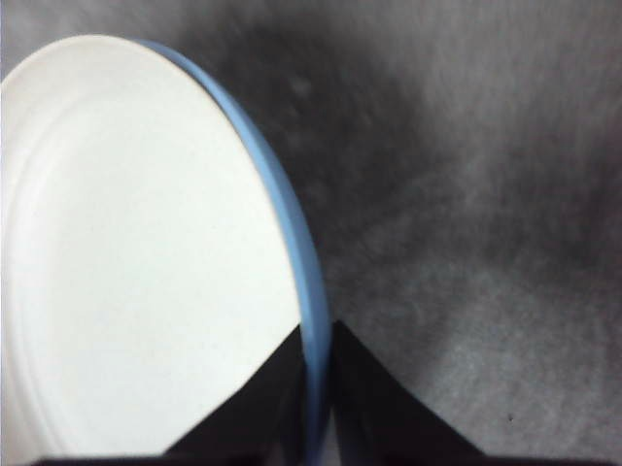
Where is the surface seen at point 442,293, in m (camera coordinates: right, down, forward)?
(0.041, 0.021, 0.146)

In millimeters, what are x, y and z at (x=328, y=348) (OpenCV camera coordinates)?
(2, 27, 102)

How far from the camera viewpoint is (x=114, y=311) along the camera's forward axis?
179mm

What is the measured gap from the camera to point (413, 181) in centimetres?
14.9

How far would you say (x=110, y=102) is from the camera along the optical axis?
0.519ft

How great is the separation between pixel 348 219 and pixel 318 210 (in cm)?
1.3

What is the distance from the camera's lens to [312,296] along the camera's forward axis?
0.100 metres

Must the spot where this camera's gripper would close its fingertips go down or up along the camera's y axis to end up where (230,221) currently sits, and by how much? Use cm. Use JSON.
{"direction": "up", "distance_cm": 3.3}

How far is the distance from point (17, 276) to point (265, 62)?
0.508 feet

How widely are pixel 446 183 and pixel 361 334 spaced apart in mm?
61

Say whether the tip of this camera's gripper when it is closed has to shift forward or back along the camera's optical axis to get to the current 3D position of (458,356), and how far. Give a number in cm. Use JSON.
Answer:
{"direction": "forward", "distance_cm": 2.1}

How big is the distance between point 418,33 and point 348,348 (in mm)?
108

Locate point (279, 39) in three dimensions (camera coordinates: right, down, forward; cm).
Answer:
(-1.5, -7.5, 17.0)

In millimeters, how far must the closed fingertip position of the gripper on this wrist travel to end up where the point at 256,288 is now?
27

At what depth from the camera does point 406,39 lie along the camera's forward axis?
0.491 feet

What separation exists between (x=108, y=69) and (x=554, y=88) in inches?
5.61

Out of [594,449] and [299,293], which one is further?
[594,449]

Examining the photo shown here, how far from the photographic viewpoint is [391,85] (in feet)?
0.498

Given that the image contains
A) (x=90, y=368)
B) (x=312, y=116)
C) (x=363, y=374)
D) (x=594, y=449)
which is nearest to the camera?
(x=363, y=374)

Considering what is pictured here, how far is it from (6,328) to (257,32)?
182 mm

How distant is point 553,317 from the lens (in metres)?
0.132

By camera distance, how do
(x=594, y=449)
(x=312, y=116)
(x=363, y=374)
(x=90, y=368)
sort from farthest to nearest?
(x=90, y=368)
(x=312, y=116)
(x=594, y=449)
(x=363, y=374)

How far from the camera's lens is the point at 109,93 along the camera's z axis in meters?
0.156

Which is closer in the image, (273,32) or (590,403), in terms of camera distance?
(590,403)

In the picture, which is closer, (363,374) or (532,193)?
(363,374)

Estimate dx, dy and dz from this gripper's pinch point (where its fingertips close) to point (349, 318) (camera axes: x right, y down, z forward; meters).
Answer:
(0.010, 0.002, 0.037)

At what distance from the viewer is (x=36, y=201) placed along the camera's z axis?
199mm
